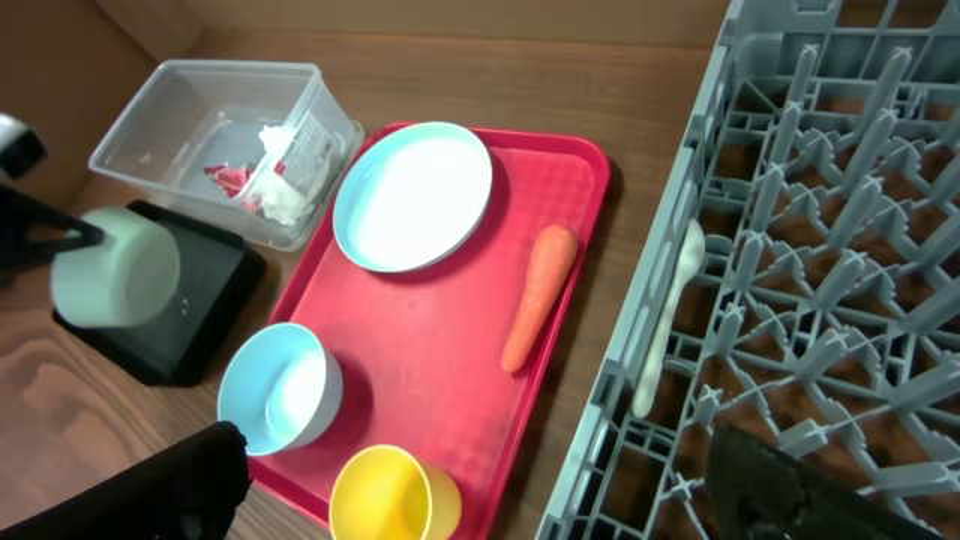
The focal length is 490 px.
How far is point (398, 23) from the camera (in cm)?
66.0
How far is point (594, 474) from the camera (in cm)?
34.6
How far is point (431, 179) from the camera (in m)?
0.53
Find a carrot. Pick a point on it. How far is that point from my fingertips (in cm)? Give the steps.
Where the fingertips would meet: at (473, 447), depth ≈ 9.5 cm
Carrot: at (555, 246), depth ≈ 40.7 cm
Forward = object depth − fingertip depth = 40.7 − 9.5 = 31.2 cm
Right of the fingertips ≈ 6.8 cm
Down from the fingertips ≈ -5.3 cm
Total distance = √(forward² + right² + down²) = √(31.2² + 6.8² + (-5.3)²) = 32.4 cm
